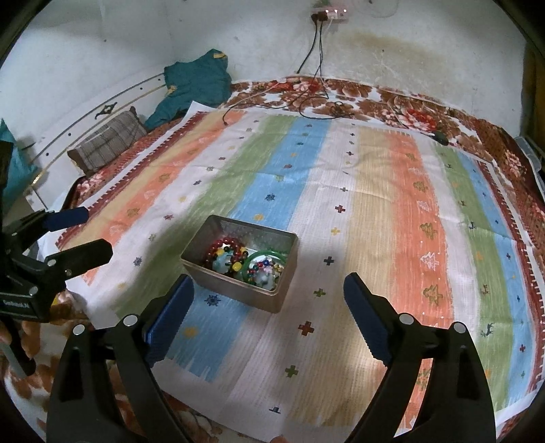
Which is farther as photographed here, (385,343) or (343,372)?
(343,372)

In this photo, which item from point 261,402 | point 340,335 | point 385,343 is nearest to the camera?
point 385,343

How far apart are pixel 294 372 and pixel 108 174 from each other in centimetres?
82.1

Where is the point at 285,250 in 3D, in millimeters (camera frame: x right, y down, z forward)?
(19, 40, 303)

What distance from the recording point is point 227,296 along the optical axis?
0.281 metres

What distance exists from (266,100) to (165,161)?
0.526 meters

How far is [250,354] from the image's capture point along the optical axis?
0.219 metres

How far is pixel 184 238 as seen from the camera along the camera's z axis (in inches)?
14.16

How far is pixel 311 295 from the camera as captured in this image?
27.3cm

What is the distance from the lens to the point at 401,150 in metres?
0.504

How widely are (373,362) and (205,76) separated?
1.271 m

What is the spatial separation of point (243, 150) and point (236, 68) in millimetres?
789

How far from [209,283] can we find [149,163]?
0.540 m

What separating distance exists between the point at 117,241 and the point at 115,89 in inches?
36.39

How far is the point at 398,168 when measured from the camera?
1.470 feet

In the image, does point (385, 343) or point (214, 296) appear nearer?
point (385, 343)

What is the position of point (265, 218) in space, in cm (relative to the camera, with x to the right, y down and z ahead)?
(-1.2, -0.8, 38.3)

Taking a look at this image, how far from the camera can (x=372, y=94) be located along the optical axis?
2.375 feet

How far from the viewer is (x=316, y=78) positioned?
0.840 meters

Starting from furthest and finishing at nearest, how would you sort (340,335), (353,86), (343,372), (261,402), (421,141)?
1. (353,86)
2. (421,141)
3. (340,335)
4. (343,372)
5. (261,402)

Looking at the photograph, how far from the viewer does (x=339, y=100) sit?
0.754 meters

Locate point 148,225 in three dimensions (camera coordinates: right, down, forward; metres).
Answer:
(-0.265, 0.005, 0.391)

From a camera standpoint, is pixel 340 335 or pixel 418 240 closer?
pixel 340 335
